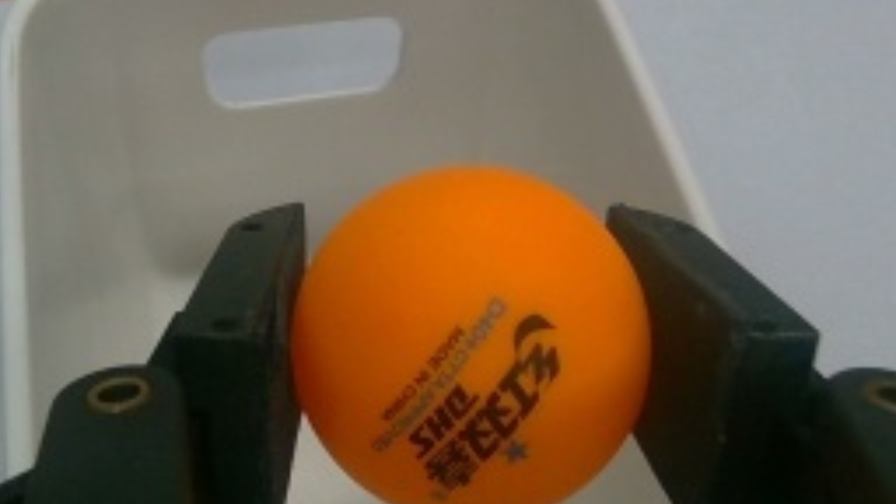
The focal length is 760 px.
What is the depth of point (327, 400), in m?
0.087
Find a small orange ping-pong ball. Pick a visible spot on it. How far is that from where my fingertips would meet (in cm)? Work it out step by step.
Where the fingertips would meet: at (446, 272), depth ≈ 11.2 cm
Small orange ping-pong ball: at (474, 323), depth ≈ 8.1 cm
Forward = object depth − fingertip depth = 8.1 − 11.2 = -3.1 cm
Right of the fingertips ≈ 0.0 cm
Down from the fingertips ≈ 0.5 cm
Total distance = √(forward² + right² + down²) = √((-3.1)² + 0.0² + 0.5²) = 3.1 cm
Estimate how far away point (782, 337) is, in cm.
7.4
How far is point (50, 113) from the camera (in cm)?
12.9
